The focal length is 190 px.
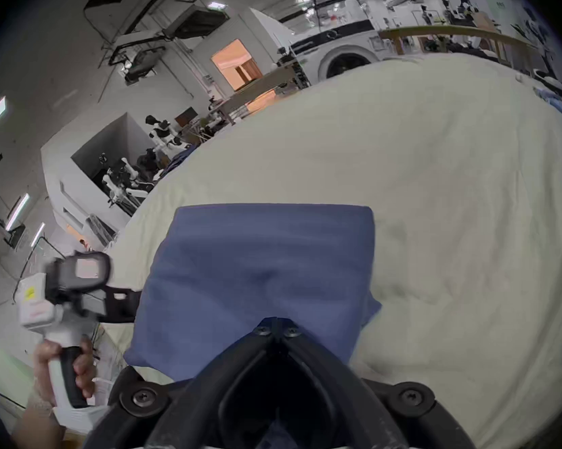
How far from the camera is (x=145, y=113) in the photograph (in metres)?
3.76

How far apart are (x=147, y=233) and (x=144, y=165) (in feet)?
15.94

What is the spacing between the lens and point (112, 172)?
2210 mm

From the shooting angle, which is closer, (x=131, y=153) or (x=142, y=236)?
(x=142, y=236)

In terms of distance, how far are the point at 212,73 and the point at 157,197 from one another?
21.167 feet

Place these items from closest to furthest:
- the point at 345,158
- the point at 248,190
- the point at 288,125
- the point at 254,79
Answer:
the point at 345,158
the point at 248,190
the point at 288,125
the point at 254,79

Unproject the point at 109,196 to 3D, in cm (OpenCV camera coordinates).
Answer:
(-355.2, -64.8, 292.2)

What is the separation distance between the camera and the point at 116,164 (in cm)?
226.9

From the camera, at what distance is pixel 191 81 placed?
444.5cm

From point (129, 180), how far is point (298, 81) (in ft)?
9.63

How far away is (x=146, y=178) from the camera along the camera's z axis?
4140 mm

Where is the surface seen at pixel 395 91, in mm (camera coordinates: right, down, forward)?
(241, -285, 297)

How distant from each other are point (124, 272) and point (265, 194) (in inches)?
18.92

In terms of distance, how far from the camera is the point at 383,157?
18.8cm

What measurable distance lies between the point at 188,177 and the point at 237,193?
1.375ft

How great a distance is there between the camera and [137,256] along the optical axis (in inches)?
16.07

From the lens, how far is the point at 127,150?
4.22 meters

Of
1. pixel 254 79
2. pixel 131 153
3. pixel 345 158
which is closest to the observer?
pixel 345 158

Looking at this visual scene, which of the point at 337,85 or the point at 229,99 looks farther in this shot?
the point at 229,99

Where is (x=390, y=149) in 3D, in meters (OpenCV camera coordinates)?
(0.127, -0.088, 0.190)

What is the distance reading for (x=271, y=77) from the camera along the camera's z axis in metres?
1.19

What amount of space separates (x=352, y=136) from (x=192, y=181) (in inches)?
18.65

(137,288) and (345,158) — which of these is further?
(137,288)
